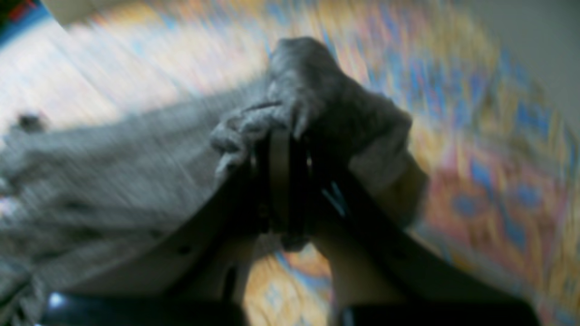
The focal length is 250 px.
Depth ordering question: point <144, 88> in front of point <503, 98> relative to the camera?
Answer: No
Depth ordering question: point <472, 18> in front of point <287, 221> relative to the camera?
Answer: No
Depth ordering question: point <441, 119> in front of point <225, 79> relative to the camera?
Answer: Yes
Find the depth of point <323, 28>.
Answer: Approximately 36.0 cm
